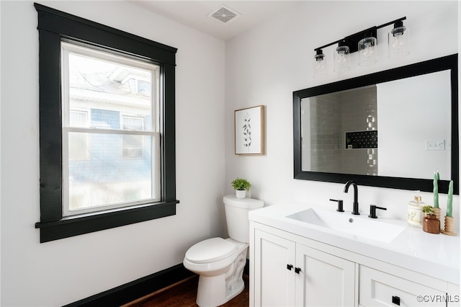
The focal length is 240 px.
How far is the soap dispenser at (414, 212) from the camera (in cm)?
129.9
